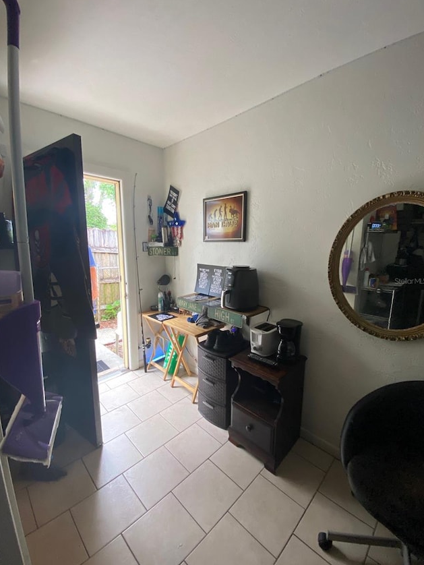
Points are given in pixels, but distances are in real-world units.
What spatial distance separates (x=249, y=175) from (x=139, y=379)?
7.53 feet

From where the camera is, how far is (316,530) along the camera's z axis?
1239mm

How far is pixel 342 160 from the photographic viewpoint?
1.45 m

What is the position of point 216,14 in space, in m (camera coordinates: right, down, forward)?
(0.02, -1.20, 1.07)

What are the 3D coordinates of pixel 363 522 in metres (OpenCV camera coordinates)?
(0.81, 1.28, 1.27)

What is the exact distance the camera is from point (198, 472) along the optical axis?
1.55 meters

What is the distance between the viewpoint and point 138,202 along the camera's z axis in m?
2.54

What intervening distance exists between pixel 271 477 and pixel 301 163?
2.07 meters

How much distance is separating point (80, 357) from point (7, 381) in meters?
1.23

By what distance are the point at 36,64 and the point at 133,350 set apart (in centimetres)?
243

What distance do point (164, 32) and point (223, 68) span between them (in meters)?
0.38

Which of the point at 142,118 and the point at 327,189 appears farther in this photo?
the point at 142,118

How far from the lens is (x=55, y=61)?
1347 millimetres

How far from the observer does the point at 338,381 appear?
162cm

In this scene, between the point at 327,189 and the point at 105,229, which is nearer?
the point at 327,189

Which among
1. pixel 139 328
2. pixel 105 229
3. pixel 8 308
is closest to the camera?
pixel 8 308

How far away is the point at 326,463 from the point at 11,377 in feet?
6.26

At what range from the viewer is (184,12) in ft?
3.47

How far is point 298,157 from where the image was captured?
1.63m

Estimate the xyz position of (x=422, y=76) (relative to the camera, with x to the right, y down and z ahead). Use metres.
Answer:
(1.04, -1.02, 1.17)

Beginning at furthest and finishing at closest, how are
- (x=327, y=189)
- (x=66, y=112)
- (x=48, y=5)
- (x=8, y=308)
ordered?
(x=66, y=112)
(x=327, y=189)
(x=48, y=5)
(x=8, y=308)

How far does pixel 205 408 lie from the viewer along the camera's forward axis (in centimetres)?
202

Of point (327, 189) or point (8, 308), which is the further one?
point (327, 189)
